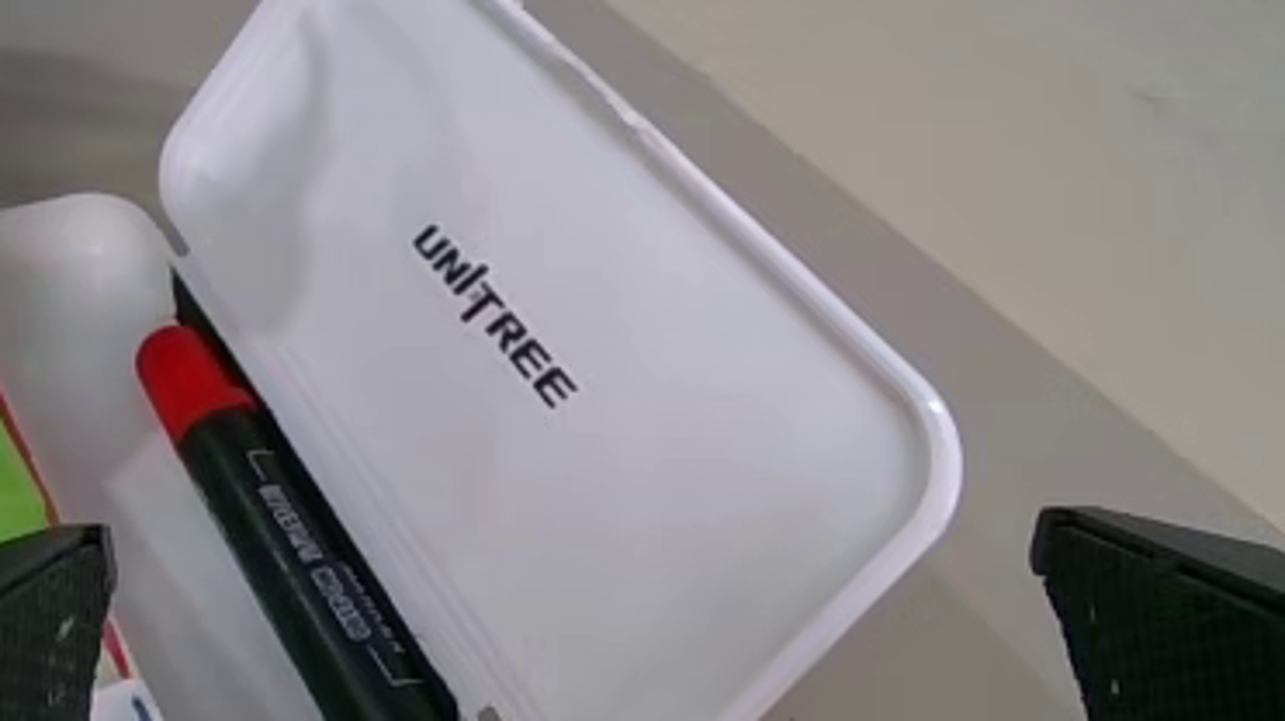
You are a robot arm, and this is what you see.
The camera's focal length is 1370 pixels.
- the lid at x=632, y=466 width (meters): 0.095
